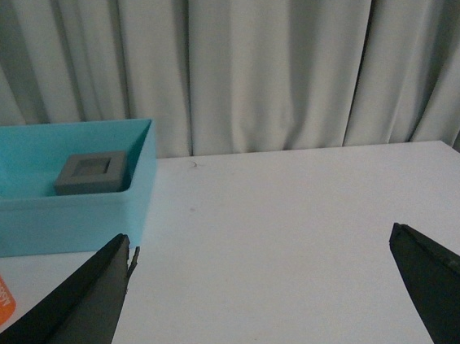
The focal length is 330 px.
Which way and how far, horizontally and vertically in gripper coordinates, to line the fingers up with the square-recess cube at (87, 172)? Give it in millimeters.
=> Move the gripper 208 millimeters to the left and 182 millimeters down.
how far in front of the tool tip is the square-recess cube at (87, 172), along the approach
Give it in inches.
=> 13.1 inches more.
